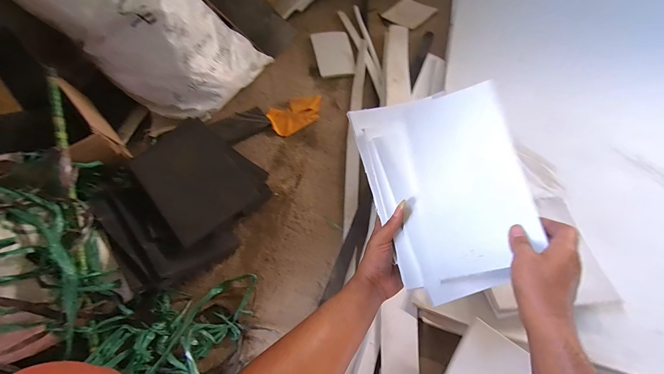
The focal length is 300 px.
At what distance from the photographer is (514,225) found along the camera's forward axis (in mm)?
402

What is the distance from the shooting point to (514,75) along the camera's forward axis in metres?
1.189

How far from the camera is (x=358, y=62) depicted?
1104mm

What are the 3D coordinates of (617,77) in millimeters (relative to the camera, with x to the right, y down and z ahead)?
(1016, -390, 1056)

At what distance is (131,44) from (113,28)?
0.047m

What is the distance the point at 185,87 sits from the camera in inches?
33.98

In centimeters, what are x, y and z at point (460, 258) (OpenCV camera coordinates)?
(18.1, 10.0, 41.9)

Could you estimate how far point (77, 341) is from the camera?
57.1cm

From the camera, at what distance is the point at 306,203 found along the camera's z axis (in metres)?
0.829

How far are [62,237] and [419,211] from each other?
0.685m

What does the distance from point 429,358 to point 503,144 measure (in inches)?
18.04

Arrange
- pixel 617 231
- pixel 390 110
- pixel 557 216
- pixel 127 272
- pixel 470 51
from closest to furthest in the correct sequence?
pixel 390 110 < pixel 127 272 < pixel 557 216 < pixel 617 231 < pixel 470 51

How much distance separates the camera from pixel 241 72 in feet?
3.256

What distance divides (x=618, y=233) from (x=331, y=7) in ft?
4.275

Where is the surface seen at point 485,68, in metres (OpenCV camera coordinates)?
(0.621, -0.479, 1.200)

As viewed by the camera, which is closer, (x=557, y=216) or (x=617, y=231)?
(x=557, y=216)

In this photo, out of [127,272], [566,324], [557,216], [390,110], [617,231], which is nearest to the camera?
[566,324]

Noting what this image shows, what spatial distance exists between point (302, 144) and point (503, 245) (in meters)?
0.668

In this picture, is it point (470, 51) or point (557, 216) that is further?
point (470, 51)

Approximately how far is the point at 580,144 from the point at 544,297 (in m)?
0.882

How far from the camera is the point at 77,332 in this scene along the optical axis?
561 millimetres

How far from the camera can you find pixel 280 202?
83.4 cm

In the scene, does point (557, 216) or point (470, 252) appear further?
point (557, 216)
